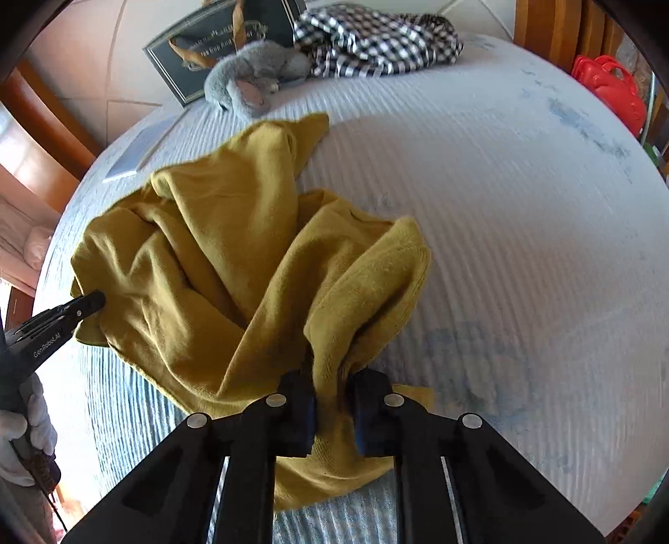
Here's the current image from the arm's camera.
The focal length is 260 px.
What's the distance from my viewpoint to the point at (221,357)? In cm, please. 13.7 centimetres
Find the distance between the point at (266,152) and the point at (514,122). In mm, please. 264 millimetres
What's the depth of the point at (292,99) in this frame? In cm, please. 26.6 centimetres
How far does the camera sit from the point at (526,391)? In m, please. 0.121 metres
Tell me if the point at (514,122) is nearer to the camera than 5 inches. No
